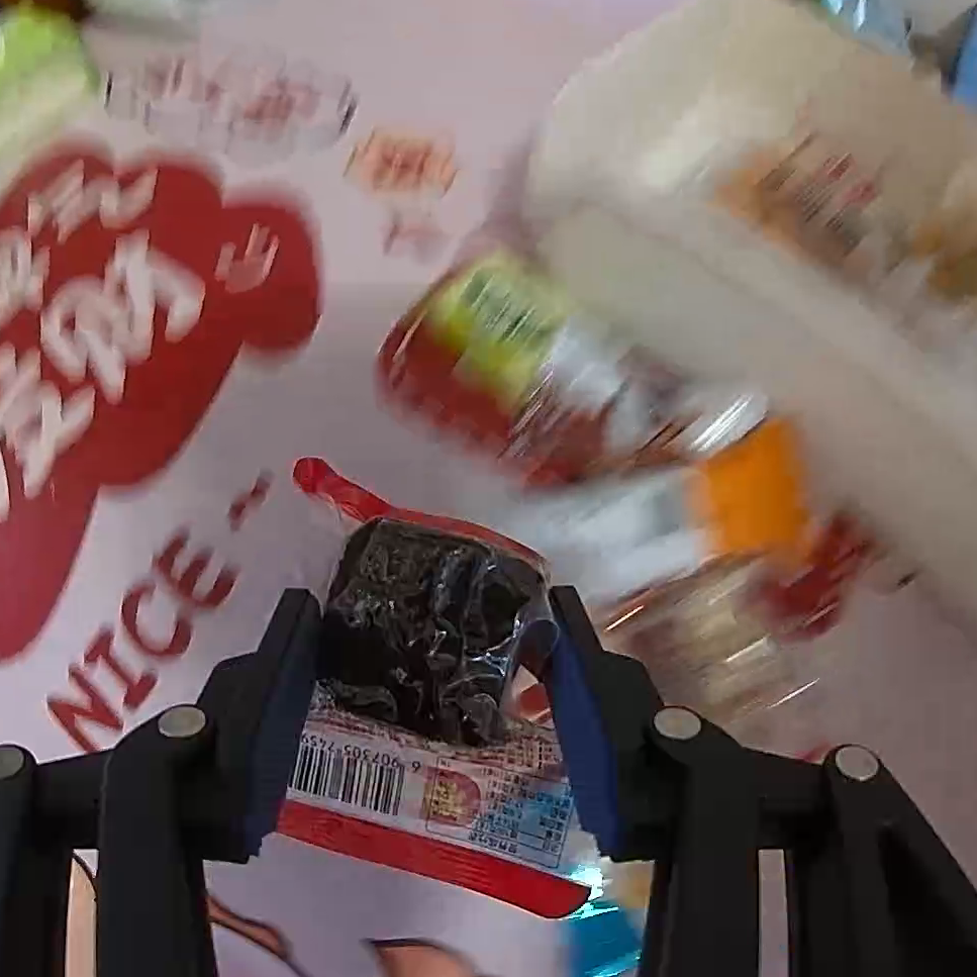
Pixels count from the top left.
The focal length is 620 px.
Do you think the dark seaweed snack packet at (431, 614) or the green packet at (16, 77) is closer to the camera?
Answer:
The dark seaweed snack packet.
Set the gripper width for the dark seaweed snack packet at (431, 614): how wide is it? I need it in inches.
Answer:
1.5 inches.
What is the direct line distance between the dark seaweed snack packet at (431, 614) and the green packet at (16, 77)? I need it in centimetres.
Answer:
43.3 centimetres.
